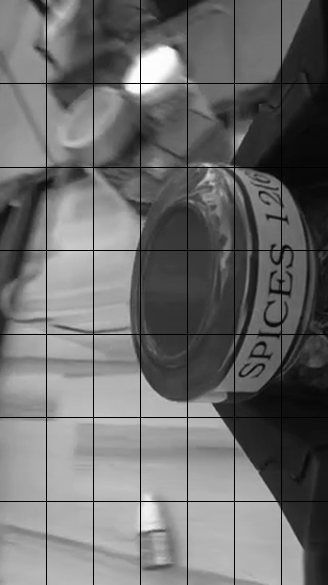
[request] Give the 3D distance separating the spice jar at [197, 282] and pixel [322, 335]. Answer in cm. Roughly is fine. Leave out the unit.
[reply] 2
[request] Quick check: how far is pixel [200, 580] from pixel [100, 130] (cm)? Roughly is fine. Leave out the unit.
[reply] 33
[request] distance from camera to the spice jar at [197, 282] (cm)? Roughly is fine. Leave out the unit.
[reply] 7
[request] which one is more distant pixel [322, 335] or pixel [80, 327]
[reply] pixel [80, 327]
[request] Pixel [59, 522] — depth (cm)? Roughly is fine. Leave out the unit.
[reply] 32
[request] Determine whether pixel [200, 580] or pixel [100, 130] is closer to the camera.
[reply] pixel [200, 580]
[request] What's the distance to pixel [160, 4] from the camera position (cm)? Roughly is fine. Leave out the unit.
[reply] 215
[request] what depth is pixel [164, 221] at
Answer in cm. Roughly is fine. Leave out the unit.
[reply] 9
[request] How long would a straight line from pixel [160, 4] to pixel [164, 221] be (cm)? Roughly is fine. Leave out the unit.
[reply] 248
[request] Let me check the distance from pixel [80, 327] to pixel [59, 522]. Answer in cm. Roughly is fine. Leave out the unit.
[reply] 18
